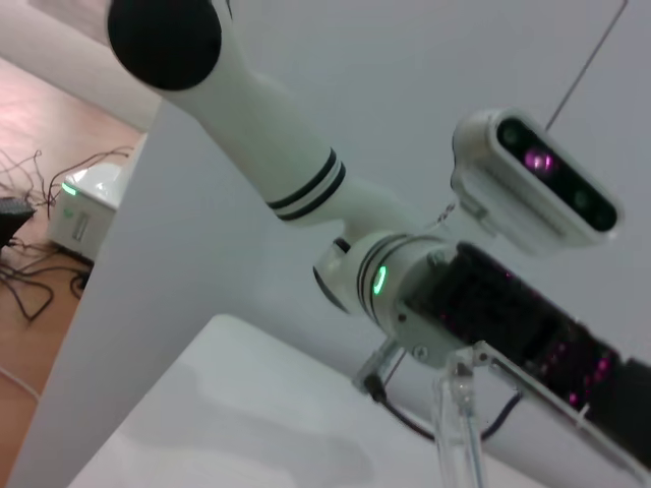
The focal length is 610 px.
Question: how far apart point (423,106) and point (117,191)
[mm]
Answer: 1268 millimetres

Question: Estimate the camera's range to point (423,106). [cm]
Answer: 60 centimetres

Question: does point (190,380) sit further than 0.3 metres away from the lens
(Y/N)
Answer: Y

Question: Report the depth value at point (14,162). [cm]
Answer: 195 centimetres

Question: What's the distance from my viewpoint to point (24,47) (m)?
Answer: 2.63 metres

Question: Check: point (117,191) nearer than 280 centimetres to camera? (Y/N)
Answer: Y

